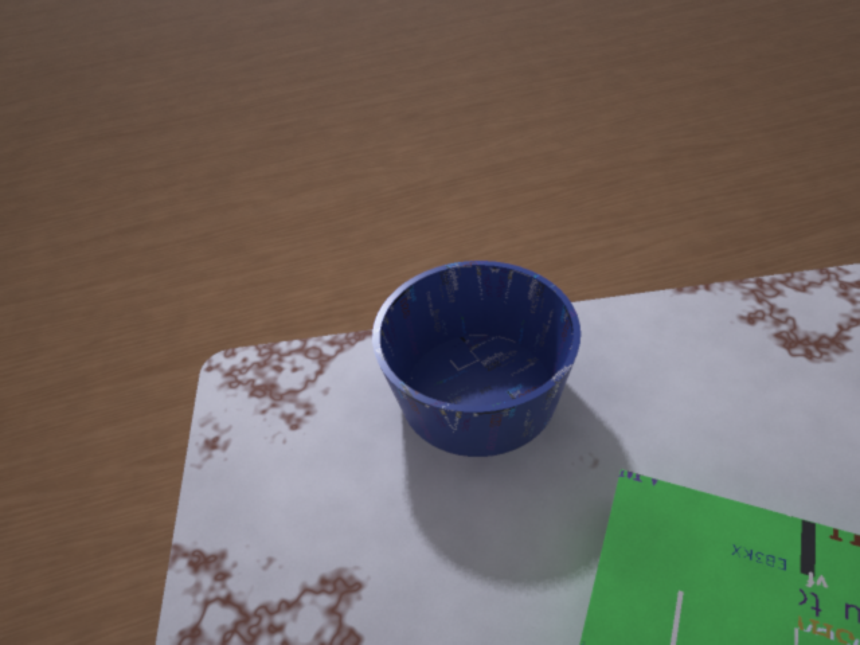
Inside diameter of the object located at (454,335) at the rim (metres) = 0.097
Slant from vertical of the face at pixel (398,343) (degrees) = 10
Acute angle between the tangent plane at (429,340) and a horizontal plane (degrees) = 79
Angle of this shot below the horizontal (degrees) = 45
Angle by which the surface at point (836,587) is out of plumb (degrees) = 90
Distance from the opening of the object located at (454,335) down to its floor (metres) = 0.048
